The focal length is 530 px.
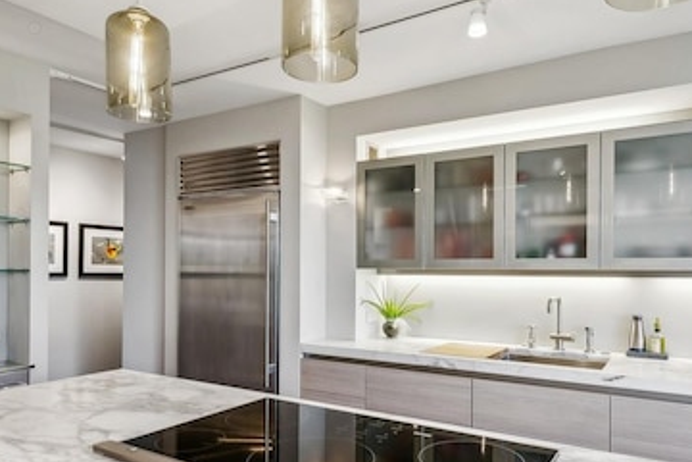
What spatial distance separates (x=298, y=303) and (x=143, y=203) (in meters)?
1.73

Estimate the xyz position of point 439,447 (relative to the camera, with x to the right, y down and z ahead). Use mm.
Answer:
(239, 550, 1309)

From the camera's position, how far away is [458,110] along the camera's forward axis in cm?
319

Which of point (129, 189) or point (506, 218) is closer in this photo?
point (506, 218)

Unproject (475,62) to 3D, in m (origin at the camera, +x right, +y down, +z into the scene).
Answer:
(0.72, -0.91, 2.93)

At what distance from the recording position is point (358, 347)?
10.2 ft

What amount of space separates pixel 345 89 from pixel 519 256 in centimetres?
148

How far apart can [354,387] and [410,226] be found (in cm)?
105

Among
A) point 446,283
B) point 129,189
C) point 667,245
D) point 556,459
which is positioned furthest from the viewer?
point 129,189

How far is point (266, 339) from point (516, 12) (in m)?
2.34

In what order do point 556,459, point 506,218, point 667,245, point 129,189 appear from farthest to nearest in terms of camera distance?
point 129,189, point 506,218, point 667,245, point 556,459

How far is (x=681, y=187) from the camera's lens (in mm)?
2489

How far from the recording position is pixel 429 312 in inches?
139

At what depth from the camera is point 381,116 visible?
3481 mm

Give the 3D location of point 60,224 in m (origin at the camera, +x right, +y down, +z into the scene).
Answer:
(-2.70, -0.05, 5.29)

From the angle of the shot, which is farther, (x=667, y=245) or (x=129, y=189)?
(x=129, y=189)

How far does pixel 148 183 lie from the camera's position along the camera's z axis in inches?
170

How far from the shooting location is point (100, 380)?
209 cm

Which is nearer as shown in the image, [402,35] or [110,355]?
[402,35]

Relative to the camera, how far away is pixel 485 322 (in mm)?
3324

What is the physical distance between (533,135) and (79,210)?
437 centimetres

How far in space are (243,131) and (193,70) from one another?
66cm

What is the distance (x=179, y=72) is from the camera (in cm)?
322
